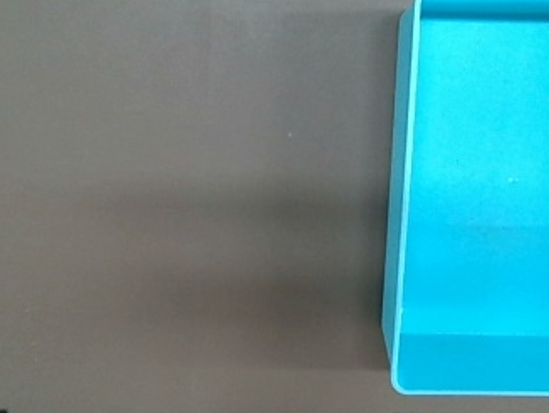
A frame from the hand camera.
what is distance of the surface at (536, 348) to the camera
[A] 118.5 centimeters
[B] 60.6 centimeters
[B]
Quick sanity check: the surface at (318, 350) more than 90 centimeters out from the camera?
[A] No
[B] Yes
[A]
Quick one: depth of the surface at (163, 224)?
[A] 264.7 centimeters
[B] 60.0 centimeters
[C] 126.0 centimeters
[B]
